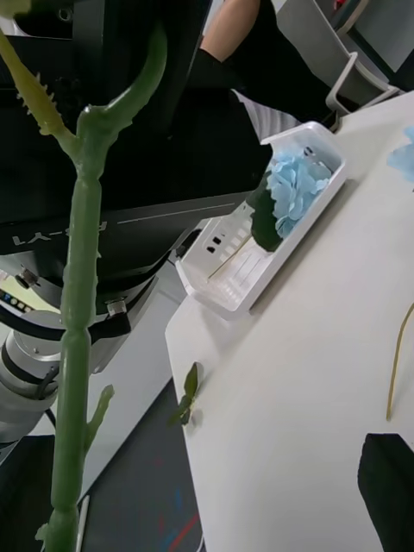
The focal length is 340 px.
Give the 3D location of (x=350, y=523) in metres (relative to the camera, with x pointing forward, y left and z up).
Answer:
(0.278, -0.123, -0.205)

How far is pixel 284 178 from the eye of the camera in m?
0.577

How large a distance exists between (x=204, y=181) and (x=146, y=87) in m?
0.049

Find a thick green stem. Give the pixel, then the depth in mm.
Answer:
[78, 285], 74 mm

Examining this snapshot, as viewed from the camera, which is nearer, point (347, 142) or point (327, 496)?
point (327, 496)

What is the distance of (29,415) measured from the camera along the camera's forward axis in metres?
0.335

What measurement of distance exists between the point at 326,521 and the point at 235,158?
32.3cm

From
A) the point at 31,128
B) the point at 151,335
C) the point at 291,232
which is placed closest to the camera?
the point at 31,128

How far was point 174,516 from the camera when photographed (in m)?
1.712

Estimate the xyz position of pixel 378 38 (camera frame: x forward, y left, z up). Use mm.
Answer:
(2380, -1246, 1697)

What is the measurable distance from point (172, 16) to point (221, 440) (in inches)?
20.12

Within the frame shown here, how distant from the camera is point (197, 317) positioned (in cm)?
84.9

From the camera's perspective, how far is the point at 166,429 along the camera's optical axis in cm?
230.1

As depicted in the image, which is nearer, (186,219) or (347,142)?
(186,219)

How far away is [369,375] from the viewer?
34.3 cm

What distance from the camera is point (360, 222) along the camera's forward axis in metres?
0.506

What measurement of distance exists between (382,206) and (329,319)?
18.7cm

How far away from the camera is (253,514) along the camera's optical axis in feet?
1.200
